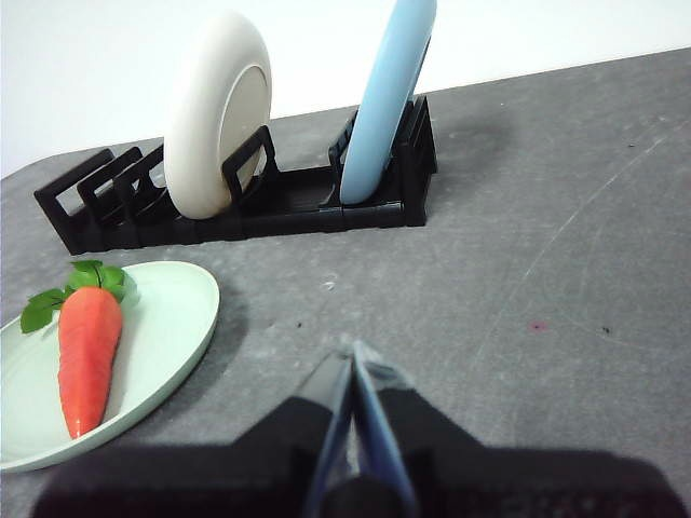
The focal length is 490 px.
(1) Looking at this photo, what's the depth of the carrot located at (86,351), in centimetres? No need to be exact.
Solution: 33 cm
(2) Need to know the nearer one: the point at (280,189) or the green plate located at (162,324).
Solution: The green plate located at (162,324)
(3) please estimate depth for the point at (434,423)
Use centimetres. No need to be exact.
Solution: 9 cm
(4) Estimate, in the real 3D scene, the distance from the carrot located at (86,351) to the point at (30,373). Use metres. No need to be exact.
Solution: 0.08 m
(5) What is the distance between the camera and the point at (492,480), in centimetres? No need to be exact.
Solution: 5 cm
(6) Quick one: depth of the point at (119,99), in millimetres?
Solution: 878 mm
